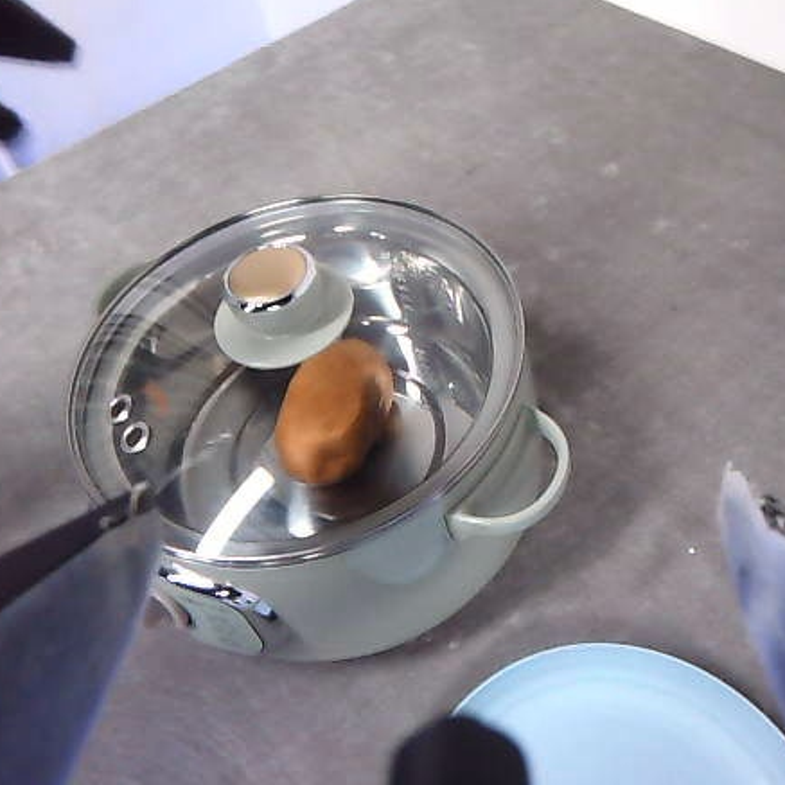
Q: Where's the plate at [599, 714] relative to you, gripper frame, all three ways? Use a full sentence.
A: Measured from the fingertips in the gripper frame, the plate at [599, 714] lies 77 mm right, 247 mm down and 201 mm forward.
Q: The potato at [338, 397] and the lid at [171, 421], which one is more close to the robot fingers? Use a full sentence.
A: Between the potato at [338, 397] and the lid at [171, 421], the end effector is closest to the potato.
